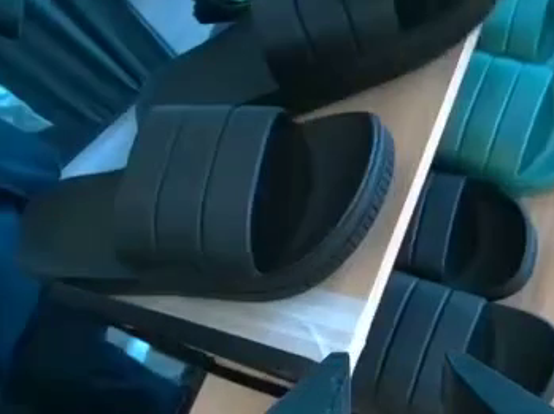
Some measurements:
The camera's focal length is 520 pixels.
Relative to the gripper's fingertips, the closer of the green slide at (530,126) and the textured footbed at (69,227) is the textured footbed.
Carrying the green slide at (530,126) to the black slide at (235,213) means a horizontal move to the left in the frame.
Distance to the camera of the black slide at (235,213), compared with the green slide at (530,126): closer.
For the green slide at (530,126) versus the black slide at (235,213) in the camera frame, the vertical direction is up.
